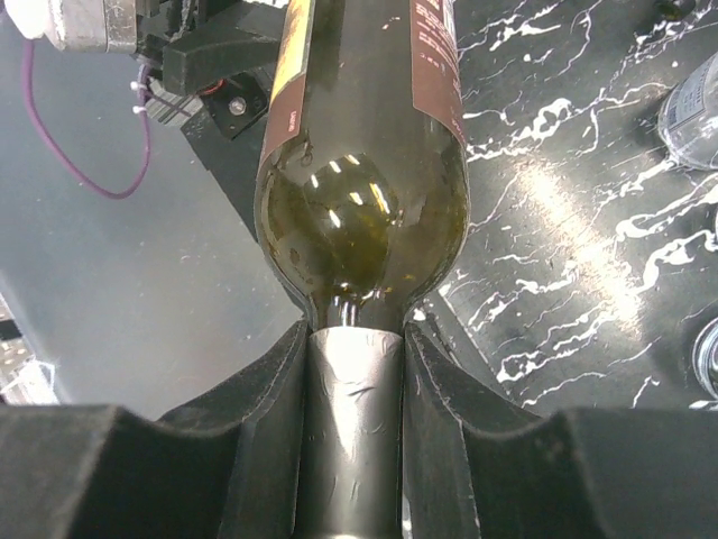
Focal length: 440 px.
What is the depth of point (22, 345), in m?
0.624
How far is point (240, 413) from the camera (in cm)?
7.5
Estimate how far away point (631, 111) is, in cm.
40.2
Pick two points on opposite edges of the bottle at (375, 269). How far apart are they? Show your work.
Actual span ≈ 5.6 cm
Opposite edges: (275, 269), (448, 269)
Apparent span = 448 - 275 = 173 px
